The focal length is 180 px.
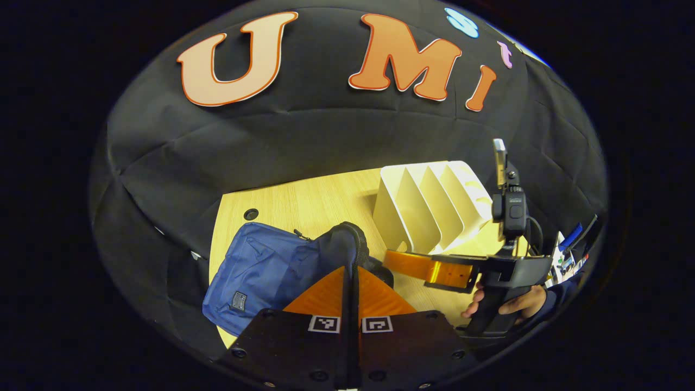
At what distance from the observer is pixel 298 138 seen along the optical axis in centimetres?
49.7

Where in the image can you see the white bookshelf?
[429, 212]

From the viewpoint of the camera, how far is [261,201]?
0.671m

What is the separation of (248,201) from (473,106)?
41.77 inches

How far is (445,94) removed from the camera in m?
0.425

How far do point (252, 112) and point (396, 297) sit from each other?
515 millimetres

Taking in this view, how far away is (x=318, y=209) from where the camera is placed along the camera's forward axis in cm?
64.7

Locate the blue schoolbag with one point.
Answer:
(260, 266)

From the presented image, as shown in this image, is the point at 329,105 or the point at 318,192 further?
the point at 318,192

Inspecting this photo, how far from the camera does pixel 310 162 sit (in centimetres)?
60.3

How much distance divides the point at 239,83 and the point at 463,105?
2.459 ft

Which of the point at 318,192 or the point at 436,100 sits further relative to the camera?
the point at 318,192

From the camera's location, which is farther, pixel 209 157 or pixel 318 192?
pixel 318 192

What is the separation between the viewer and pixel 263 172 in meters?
0.580

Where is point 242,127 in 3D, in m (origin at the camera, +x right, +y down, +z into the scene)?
(-0.296, -0.225, 0.393)

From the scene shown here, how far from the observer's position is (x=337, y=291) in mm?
100

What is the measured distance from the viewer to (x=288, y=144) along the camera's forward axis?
1.648 ft

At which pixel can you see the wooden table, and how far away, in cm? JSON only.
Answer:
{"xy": [309, 201], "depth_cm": 67.4}

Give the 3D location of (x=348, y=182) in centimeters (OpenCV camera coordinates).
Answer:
(1.0, -7.4, 73.3)

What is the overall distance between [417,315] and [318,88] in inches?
20.15
